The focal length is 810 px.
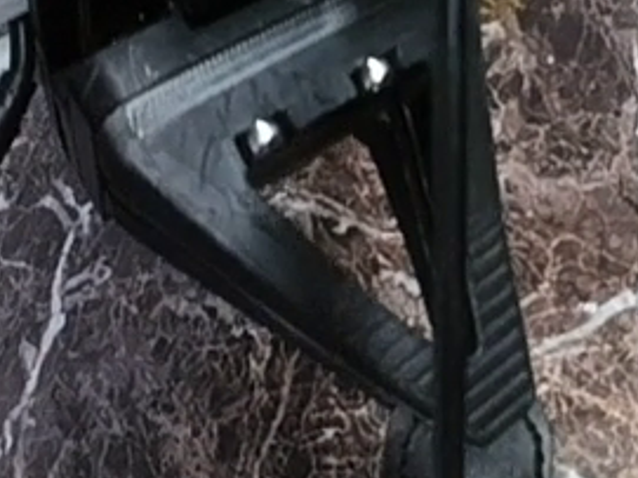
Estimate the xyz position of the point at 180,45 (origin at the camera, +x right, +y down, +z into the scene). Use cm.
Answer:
(-2.0, -2.7, 11.1)

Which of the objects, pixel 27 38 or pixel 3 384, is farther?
pixel 3 384

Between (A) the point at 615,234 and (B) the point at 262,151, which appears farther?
(A) the point at 615,234

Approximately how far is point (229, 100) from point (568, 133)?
7.49 inches

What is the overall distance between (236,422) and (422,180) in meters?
0.150

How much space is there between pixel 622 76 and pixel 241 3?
0.206m

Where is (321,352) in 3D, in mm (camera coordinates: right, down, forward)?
(0, 18, 129)

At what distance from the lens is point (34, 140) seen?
1.126 feet

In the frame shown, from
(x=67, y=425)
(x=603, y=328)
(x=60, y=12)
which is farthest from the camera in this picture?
(x=67, y=425)

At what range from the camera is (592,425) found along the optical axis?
0.228 m

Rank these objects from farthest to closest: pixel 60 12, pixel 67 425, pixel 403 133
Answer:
pixel 67 425
pixel 403 133
pixel 60 12

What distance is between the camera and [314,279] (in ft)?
0.386

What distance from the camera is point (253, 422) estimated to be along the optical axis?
0.260 m

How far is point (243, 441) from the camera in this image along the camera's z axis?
258mm

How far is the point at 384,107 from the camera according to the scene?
5.06 inches

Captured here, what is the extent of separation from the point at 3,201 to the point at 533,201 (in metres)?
0.220

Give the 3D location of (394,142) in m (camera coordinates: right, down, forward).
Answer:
(0.013, -0.017, 0.140)

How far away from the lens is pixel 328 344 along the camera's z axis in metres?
0.124

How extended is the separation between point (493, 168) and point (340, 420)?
0.472 ft

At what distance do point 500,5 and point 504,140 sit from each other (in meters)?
0.063

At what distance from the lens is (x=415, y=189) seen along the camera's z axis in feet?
0.456

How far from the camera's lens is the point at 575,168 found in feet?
0.871
